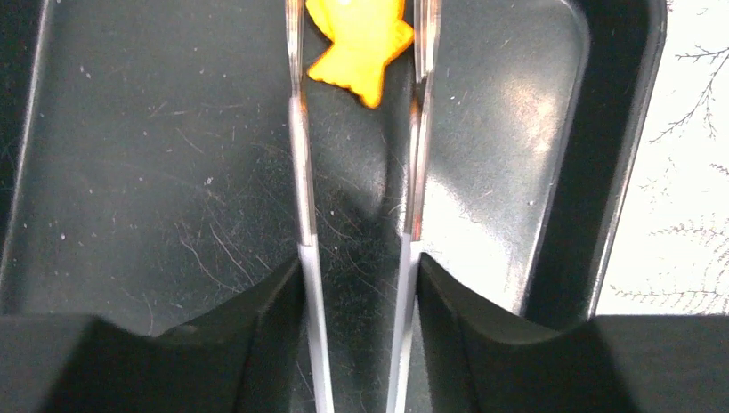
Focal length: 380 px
between the orange-yellow fish-shaped toy cake near column 359, row 44 and the spot at column 713, row 68 which is further from camera
=> the spot at column 713, row 68
Estimate the distance between the camera and the black tray near column 150, row 169.
=> 15.0 centimetres
Is it more than 25 centimetres from the camera to the spot at column 287, row 296? Answer yes or no.
=> no
camera to the spot at column 563, row 85 distance pls
=> 16.0 centimetres
How far is the black tray near column 150, row 169 located from the orange-yellow fish-shaped toy cake near column 359, row 44?
=> 9.4 centimetres
distance from camera to the spot at column 619, row 53?
=> 14.8 centimetres
